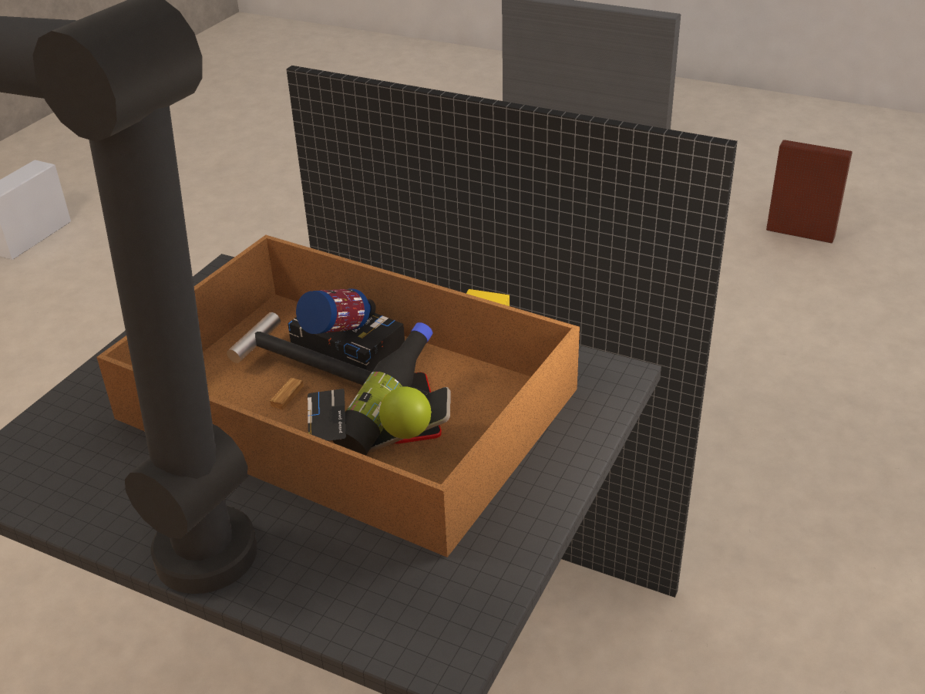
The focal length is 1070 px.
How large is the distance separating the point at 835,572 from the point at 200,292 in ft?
5.324

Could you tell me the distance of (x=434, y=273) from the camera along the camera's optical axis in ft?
7.318

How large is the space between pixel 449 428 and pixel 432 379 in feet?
0.402

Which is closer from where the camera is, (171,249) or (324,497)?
(171,249)

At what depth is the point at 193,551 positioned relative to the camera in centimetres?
135.6

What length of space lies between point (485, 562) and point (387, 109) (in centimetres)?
100.6

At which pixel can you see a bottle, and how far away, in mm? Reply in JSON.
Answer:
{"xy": [334, 311], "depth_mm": 1608}

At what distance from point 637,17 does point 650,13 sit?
0.046 m

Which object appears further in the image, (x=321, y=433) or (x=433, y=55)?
(x=433, y=55)

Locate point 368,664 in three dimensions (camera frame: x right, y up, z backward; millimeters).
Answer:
(-112, -378, -1270)

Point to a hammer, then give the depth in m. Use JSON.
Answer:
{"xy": [294, 352], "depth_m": 1.706}

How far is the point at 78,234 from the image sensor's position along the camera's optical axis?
12.733ft

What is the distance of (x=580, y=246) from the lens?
6.649ft

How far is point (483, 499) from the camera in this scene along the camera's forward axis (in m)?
1.459

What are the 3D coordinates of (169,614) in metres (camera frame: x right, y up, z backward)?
(-0.674, -0.614, -2.452)

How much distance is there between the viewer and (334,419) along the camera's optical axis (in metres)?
1.529

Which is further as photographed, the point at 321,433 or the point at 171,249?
the point at 321,433

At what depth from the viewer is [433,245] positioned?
219.0 centimetres

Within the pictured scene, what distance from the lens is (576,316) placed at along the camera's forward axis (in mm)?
2125
